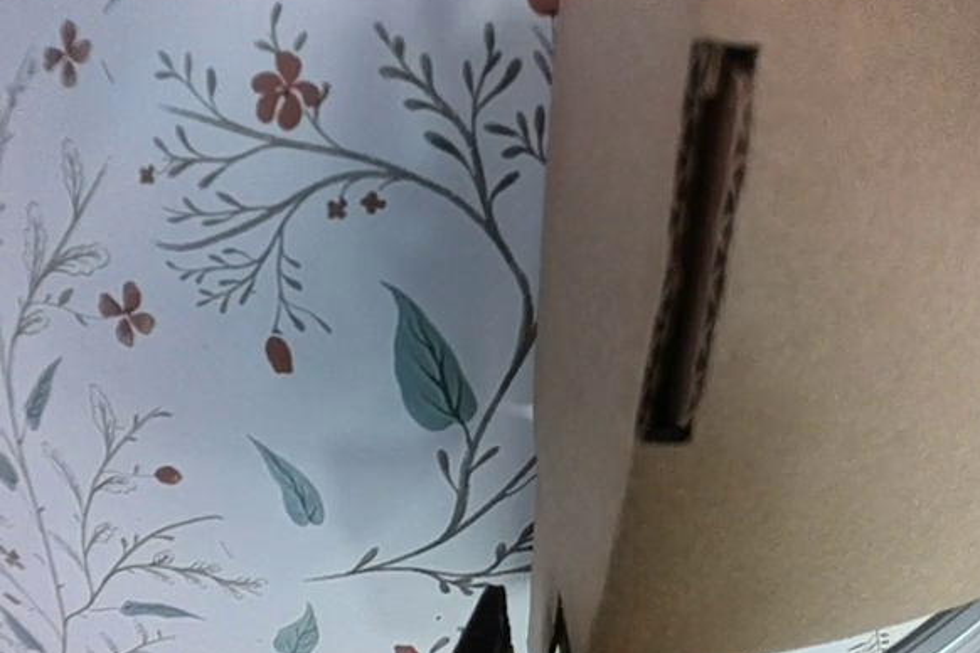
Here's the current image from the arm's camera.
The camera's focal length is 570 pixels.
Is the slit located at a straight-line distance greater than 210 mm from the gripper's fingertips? Nope.
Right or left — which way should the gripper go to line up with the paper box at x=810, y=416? Right.
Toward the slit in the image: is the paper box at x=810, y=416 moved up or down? Up.
